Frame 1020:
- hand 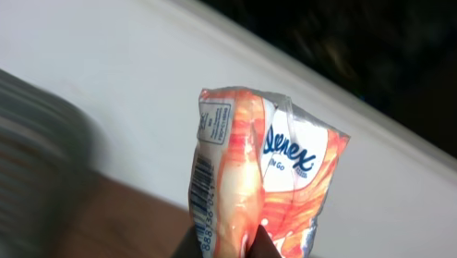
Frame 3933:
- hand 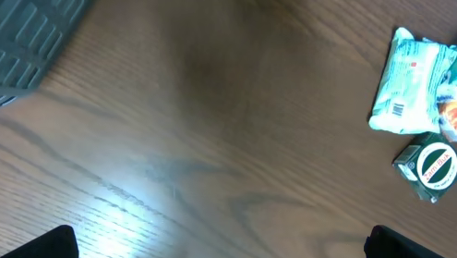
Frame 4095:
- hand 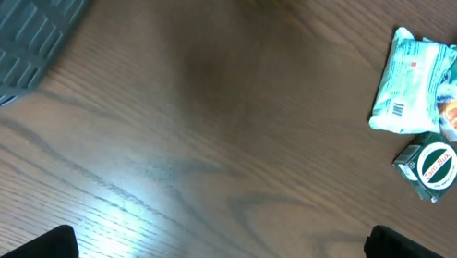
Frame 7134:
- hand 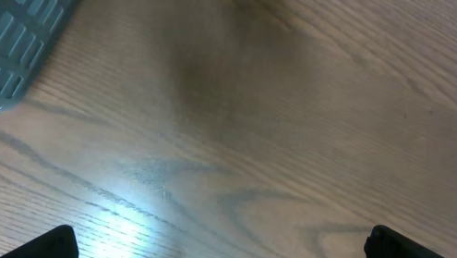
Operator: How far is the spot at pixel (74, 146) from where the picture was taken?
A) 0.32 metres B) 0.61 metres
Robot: A
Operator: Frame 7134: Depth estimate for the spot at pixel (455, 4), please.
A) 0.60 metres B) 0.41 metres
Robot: B
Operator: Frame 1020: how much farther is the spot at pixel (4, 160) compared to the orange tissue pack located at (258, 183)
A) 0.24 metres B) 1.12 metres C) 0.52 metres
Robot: A
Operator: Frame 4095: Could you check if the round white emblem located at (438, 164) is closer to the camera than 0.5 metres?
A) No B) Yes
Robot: B
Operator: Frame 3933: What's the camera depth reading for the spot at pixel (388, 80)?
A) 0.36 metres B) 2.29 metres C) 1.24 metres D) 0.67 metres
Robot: A
